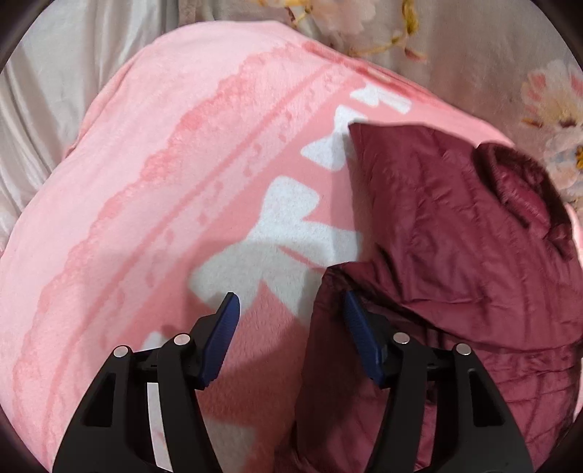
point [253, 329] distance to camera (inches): 4.8
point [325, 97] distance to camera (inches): 9.8
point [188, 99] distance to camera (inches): 7.9
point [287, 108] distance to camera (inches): 9.0
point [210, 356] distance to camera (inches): 2.8
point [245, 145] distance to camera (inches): 8.2
